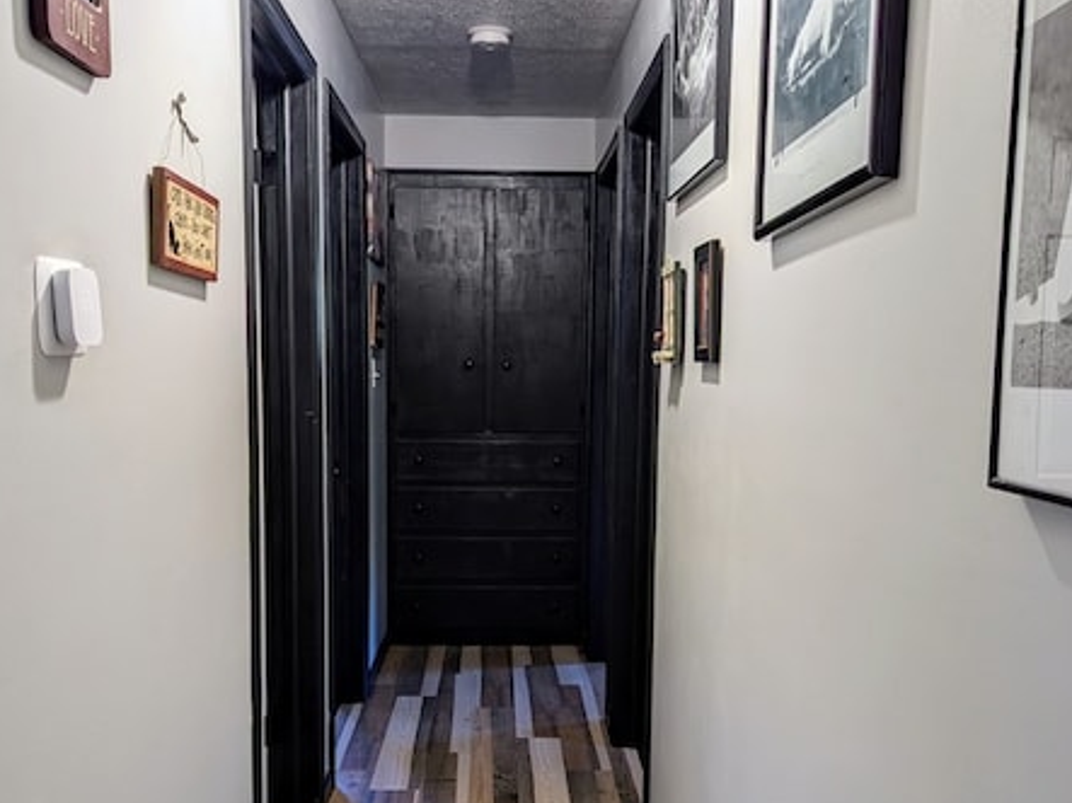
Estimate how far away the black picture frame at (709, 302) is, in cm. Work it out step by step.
Endpoints: (707, 240), (707, 365)
Actual span ~ 23.9 cm
Span in pixels = 365 - 240 = 125 px
Focal length ~ 970 px
Depth = focal length * actual span / span in pixels = 970 * 23.9 / 125 = 185.5 cm
